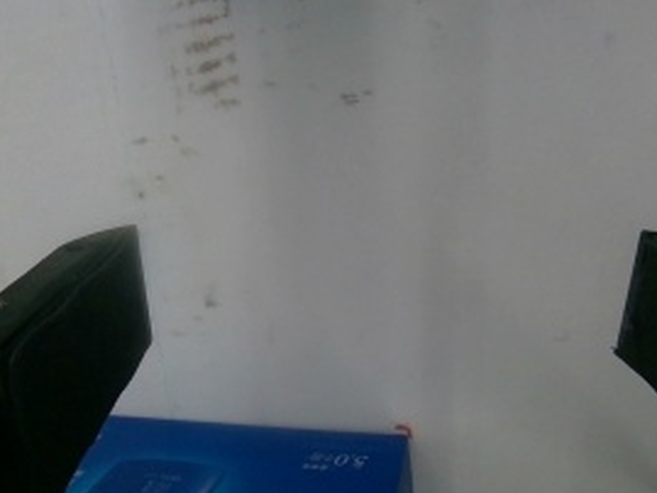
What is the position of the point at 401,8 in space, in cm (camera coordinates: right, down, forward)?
(3.6, -11.6, 25.5)

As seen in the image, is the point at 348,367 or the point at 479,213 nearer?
the point at 479,213

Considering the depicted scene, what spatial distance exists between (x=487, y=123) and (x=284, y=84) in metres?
0.106

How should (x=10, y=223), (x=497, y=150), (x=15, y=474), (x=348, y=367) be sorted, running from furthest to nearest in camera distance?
(x=10, y=223) > (x=348, y=367) > (x=497, y=150) > (x=15, y=474)

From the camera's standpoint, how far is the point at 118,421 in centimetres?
34.8

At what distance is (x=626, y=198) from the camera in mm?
251

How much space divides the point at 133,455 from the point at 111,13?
0.829 feet

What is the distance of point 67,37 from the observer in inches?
11.92

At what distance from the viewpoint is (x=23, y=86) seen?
0.317m

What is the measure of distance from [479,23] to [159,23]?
6.68 inches

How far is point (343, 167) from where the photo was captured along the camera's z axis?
0.920ft

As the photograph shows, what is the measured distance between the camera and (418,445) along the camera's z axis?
0.307 metres

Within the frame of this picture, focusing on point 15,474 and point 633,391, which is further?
point 633,391

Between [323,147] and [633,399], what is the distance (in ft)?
0.676

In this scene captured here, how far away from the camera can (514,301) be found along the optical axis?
0.275m

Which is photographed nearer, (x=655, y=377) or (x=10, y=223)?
(x=655, y=377)

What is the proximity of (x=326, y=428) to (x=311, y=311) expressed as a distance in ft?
0.242

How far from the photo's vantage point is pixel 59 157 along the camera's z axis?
1.057 ft

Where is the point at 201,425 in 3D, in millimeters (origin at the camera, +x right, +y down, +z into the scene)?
(-79, 112, 335)

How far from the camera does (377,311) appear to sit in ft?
0.964

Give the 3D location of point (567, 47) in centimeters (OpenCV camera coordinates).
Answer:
(11.1, -9.2, 24.2)

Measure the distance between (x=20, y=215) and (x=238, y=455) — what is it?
0.670 feet

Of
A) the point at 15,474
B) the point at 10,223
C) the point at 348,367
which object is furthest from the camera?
the point at 10,223
